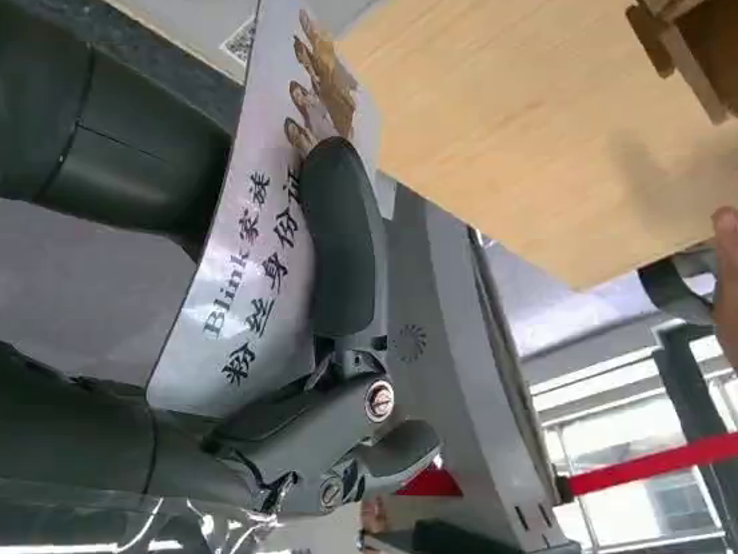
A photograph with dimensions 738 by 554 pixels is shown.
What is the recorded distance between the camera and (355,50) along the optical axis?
27.4cm

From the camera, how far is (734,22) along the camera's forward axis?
0.139 metres

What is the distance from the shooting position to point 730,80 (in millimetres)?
142

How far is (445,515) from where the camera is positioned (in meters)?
1.174

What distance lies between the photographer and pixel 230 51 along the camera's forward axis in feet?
0.728

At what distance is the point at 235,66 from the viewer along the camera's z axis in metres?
0.230

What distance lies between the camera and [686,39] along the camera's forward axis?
0.470 ft

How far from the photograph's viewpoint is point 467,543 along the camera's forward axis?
1.116 metres

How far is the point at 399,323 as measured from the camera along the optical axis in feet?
4.402
